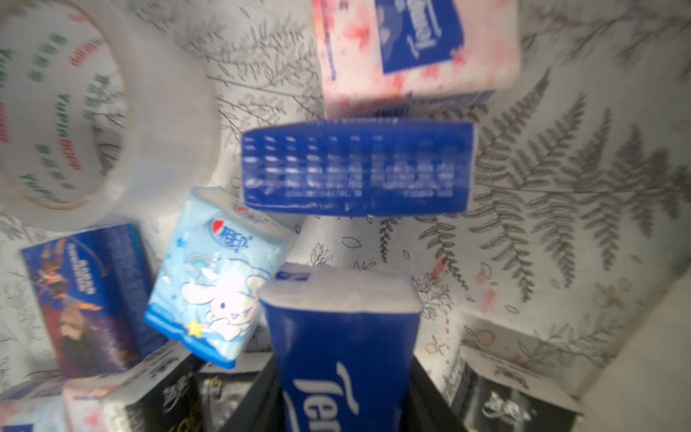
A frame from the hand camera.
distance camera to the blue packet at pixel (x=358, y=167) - 7.6cm
